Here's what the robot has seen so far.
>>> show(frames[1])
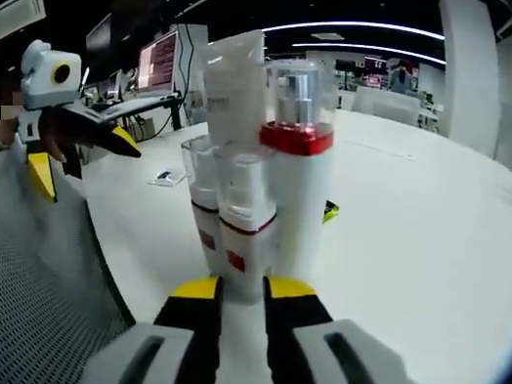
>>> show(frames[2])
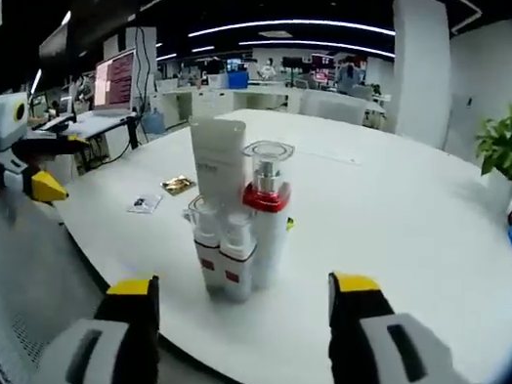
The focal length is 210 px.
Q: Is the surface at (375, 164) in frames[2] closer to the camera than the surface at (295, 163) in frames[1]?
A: no
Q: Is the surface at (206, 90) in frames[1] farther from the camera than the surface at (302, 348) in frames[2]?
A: no
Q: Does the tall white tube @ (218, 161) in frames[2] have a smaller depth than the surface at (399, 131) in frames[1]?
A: yes
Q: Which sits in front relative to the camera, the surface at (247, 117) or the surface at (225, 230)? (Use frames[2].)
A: the surface at (225, 230)
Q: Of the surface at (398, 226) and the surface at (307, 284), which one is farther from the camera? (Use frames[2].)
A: the surface at (398, 226)
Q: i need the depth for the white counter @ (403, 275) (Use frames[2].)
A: approximately 226 millimetres
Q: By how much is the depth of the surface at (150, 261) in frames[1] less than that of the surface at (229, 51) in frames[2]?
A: 4457 millimetres
